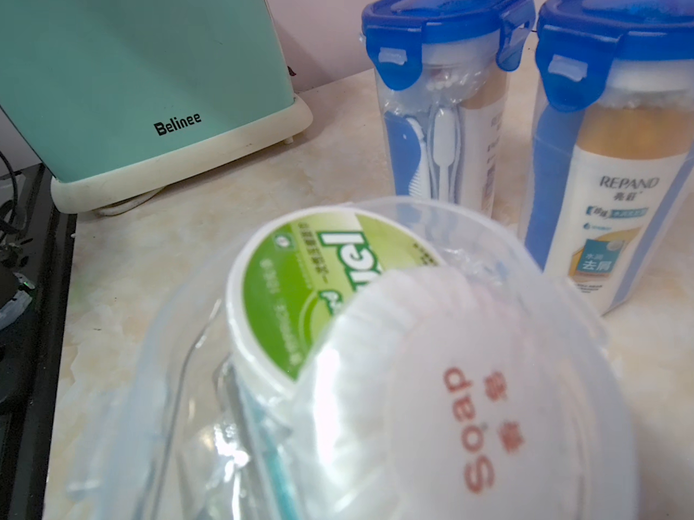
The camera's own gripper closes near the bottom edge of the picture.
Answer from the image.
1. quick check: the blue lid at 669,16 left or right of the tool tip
right
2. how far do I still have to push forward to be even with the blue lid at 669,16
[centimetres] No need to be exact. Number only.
9
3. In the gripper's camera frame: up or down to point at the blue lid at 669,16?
up
